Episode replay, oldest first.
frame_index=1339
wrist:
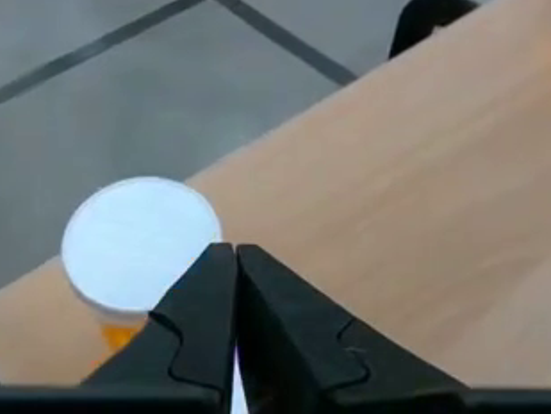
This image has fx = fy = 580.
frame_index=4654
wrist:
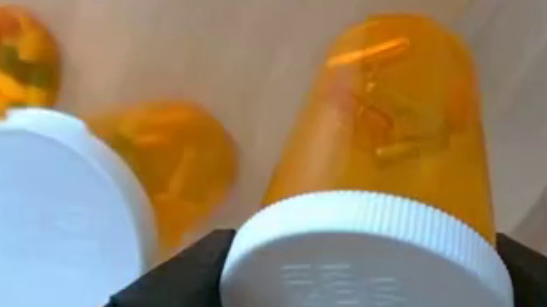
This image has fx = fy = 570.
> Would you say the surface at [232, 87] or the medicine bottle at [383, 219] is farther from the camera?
the surface at [232, 87]
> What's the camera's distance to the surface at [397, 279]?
7.9cm
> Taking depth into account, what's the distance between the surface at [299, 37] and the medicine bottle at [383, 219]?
9.3cm
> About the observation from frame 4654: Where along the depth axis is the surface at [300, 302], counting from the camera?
8.6cm
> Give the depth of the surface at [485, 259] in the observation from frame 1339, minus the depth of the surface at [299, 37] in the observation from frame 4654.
8.1cm
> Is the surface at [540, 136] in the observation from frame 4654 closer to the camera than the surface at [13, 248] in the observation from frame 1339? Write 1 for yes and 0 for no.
1
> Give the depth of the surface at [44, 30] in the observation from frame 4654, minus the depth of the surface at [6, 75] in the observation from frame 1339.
-152.1cm
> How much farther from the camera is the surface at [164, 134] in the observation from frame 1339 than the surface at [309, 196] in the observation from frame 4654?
148.1cm
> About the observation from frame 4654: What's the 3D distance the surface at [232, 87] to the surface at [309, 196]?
9.0cm
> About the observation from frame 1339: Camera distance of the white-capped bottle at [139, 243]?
15.5cm
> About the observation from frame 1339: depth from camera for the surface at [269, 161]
26.6cm
